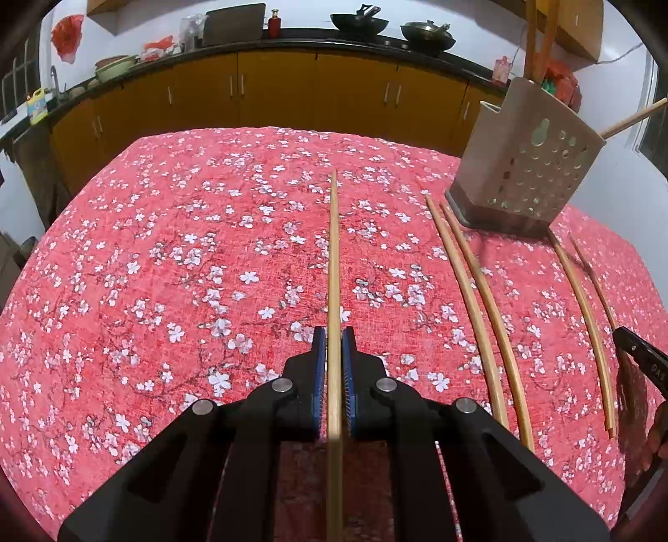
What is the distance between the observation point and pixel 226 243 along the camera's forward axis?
0.539 feet

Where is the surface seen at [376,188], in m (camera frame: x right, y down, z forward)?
(0.040, -0.075, 0.226)

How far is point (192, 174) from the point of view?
21.8cm

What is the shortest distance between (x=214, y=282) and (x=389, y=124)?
1309 millimetres

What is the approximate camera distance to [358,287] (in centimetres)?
15.4

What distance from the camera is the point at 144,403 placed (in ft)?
0.30

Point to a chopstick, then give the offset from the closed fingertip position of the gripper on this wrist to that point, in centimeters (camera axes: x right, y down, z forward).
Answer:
(334, 258), offset (0.1, -4.3, 3.2)

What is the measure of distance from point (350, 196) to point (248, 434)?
0.636ft

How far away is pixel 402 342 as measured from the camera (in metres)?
0.13

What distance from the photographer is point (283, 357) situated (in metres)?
0.12

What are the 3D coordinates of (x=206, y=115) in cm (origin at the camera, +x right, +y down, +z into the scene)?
(-67.4, -82.6, 106.8)

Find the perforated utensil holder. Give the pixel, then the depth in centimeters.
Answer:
[526, 167], 15.6 centimeters

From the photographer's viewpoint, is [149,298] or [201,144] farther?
[201,144]

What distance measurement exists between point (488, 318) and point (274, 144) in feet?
0.89

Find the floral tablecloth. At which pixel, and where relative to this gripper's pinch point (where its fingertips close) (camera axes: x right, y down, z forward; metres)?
(167, 270), offset (-0.109, -0.035, 0.014)

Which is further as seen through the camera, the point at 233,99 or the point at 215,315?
the point at 233,99

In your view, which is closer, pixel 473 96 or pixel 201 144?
pixel 201 144

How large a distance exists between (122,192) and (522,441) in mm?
386

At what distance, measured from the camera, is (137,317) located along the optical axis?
120 mm

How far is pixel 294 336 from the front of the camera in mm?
129
